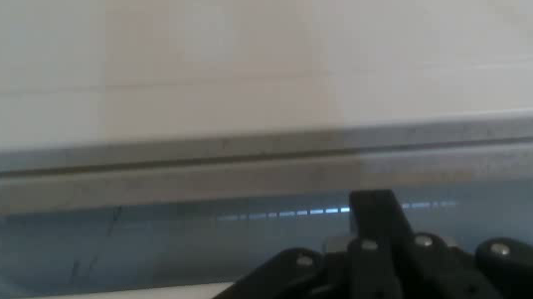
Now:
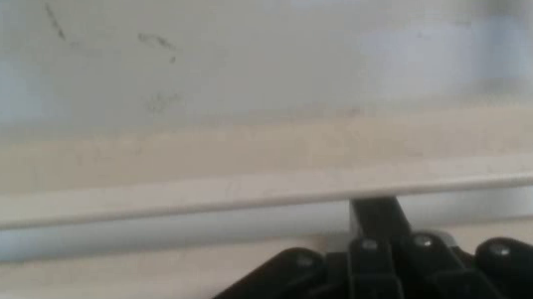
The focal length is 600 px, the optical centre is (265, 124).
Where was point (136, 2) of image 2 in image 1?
out of view
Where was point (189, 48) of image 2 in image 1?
out of view
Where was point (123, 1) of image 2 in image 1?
out of view
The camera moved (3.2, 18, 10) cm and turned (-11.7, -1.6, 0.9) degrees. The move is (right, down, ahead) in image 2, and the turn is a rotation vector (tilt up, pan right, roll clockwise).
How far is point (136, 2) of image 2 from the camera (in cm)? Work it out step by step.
In image 1: out of view, so can't triangulate
Depth by eye ≈ 37.2 cm
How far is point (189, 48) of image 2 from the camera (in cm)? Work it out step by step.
In image 1: out of view, so can't triangulate
Depth by eye ≈ 36.5 cm
